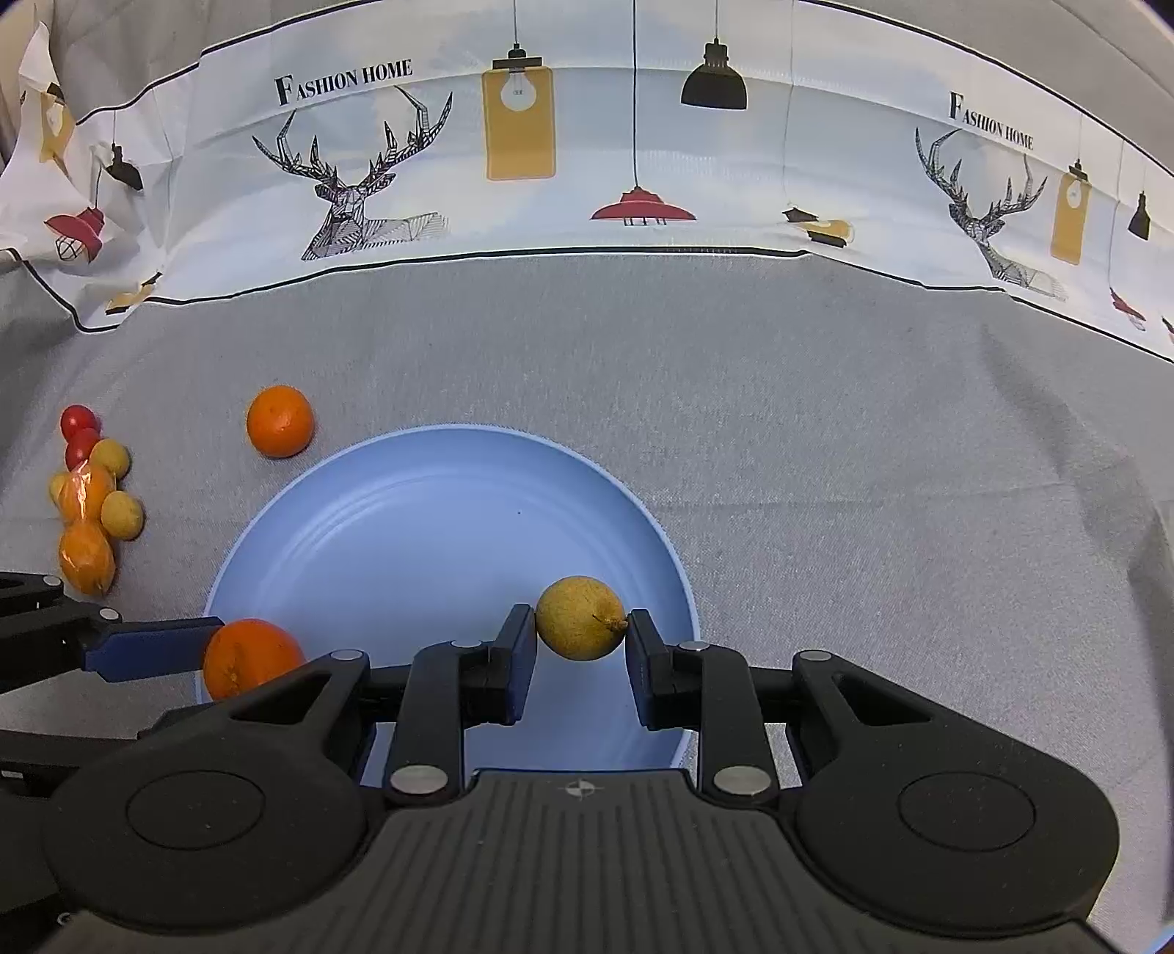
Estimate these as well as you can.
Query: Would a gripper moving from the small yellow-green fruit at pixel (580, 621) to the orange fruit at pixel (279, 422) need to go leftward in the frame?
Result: yes
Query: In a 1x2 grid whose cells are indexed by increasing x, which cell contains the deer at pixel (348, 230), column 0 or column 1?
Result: column 0
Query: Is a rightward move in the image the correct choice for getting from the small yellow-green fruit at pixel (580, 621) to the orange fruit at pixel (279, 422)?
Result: no
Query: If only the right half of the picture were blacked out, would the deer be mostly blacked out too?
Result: no
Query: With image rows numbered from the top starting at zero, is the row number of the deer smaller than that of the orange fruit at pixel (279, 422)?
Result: yes
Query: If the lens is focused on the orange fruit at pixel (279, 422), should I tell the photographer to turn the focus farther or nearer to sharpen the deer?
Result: farther
